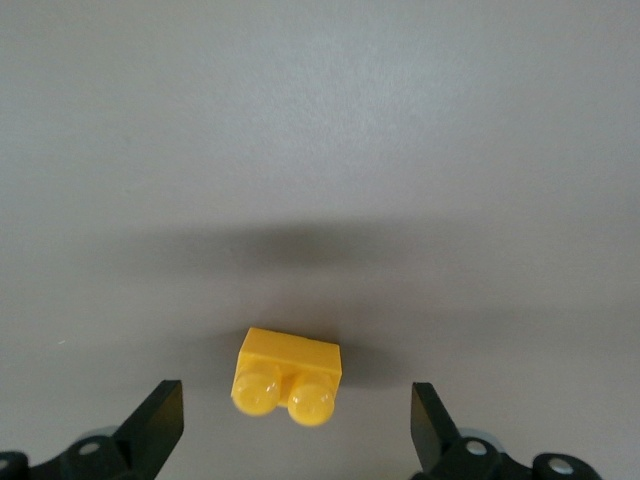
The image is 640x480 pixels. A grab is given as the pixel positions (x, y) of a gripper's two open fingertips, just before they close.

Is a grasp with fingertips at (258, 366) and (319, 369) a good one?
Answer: No

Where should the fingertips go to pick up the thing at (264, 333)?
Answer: [[227, 352], [347, 385]]

